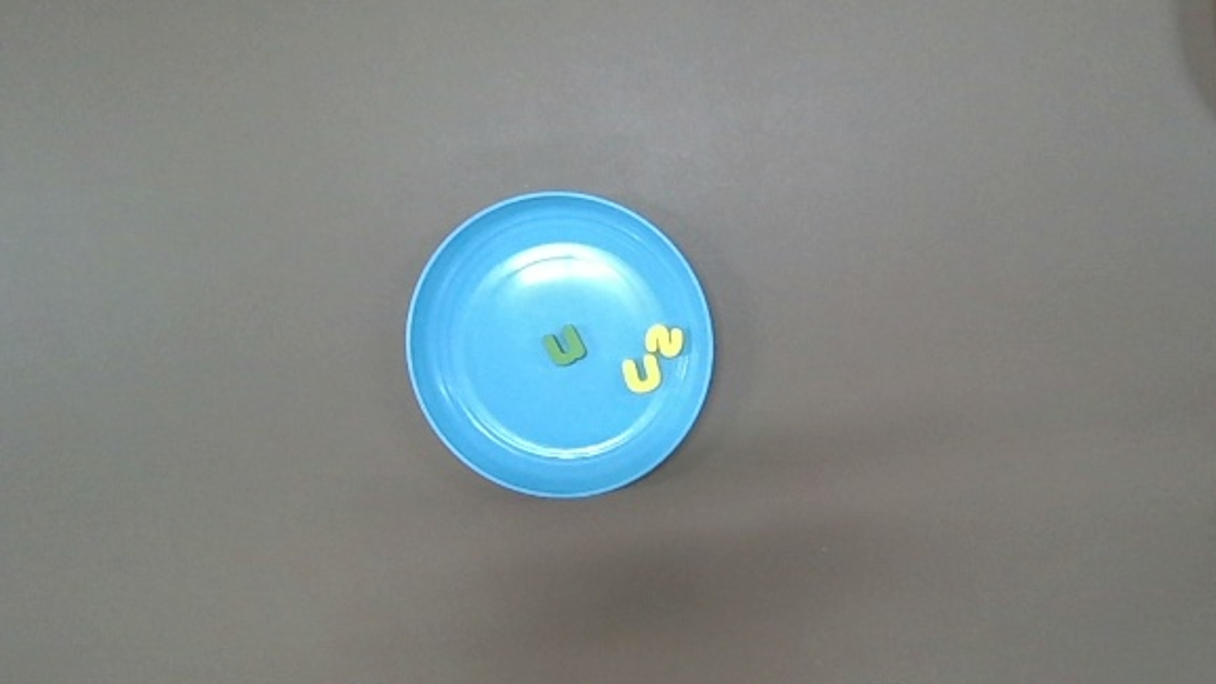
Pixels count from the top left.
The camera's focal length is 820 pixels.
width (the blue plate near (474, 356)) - 19.9 cm.
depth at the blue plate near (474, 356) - 54.3 cm.
